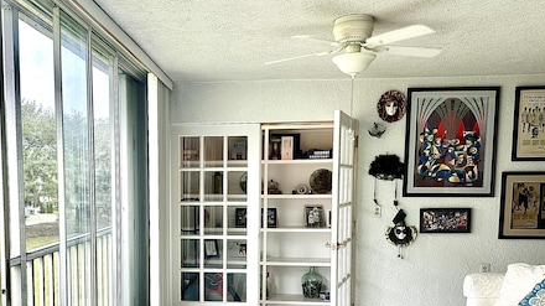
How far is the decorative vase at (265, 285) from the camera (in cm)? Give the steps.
Opposite edges: (267, 271), (265, 299)
True span: about 32.6 cm
Span in pixels = sqrt((267 - 265)^2 + (299 - 271)^2) = 28 px
Focal length: about 510 px
Distance = focal length * true span / span in pixels = 510 * 32.6 / 28 = 593.8 cm
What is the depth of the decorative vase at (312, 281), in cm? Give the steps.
Opposite edges: (312, 266), (312, 299)
True span: about 35.8 cm
Span in pixels = 299 - 266 = 33 px
Distance = focal length * true span / span in pixels = 510 * 35.8 / 33 = 553.3 cm
